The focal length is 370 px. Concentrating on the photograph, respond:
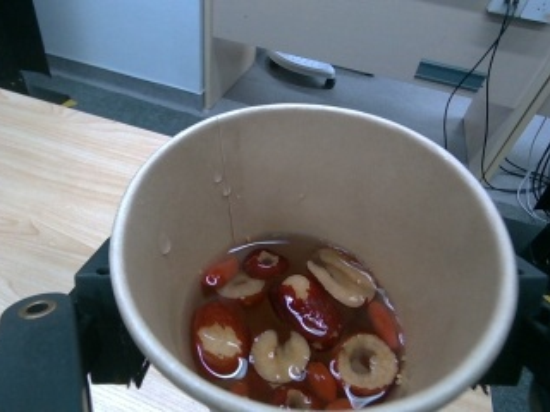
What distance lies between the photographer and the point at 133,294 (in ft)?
0.21

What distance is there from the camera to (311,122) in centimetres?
10.3

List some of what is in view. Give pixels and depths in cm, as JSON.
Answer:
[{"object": "paper cup", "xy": [315, 258], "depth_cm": 12.5}]

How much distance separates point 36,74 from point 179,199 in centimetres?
202.5

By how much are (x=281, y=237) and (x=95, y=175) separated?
31.7 centimetres

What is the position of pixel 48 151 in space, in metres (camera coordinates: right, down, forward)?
(-0.252, -0.060, 0.402)

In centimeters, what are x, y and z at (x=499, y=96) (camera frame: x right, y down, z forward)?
(73.2, -35.7, 125.1)

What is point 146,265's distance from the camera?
8.0cm

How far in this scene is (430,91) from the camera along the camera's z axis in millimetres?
1997

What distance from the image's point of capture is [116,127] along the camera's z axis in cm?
45.0

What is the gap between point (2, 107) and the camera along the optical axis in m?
0.45

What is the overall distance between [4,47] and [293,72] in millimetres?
1285

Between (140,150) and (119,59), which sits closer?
(140,150)

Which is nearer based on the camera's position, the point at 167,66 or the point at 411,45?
the point at 411,45

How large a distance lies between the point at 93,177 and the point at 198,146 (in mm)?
337

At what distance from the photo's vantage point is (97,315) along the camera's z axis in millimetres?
71

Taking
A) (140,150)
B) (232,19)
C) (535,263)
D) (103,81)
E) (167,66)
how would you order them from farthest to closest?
(103,81), (167,66), (232,19), (535,263), (140,150)

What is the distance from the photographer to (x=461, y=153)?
160.2 cm
